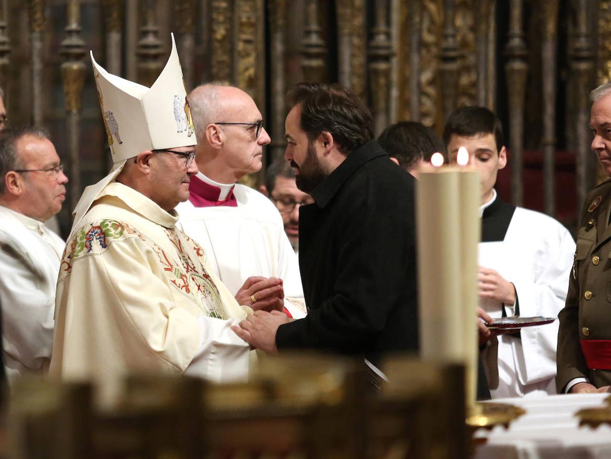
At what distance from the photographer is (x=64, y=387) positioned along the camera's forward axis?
1.78 meters

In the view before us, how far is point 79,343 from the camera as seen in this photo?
20.9 feet

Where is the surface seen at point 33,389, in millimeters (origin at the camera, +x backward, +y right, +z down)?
(-1848, -252, 148)

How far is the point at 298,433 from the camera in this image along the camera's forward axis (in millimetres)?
2049

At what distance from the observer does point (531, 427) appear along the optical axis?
311 cm

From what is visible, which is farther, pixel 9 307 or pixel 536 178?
pixel 536 178

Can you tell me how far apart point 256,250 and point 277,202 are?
194 cm

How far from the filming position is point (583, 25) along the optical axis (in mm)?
11884

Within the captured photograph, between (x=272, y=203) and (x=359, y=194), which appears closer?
(x=359, y=194)

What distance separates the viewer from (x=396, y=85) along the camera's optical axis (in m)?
12.1

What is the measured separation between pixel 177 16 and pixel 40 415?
406 inches

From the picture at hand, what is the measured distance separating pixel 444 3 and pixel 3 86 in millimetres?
2701

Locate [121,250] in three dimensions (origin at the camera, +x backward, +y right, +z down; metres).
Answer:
(-6.43, -0.59, 0.07)

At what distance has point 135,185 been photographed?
7.00 meters

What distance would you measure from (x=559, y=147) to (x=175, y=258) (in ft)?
22.3

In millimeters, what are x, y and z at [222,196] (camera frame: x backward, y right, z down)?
(-9330, -389, -156)

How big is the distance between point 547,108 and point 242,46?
187 centimetres

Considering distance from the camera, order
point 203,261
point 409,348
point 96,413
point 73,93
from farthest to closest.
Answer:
point 73,93 → point 203,261 → point 409,348 → point 96,413

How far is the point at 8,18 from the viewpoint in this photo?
1313cm

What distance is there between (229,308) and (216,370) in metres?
0.98

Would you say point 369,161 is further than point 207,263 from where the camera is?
No

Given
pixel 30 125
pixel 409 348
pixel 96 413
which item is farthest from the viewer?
pixel 30 125

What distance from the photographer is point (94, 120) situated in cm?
1469
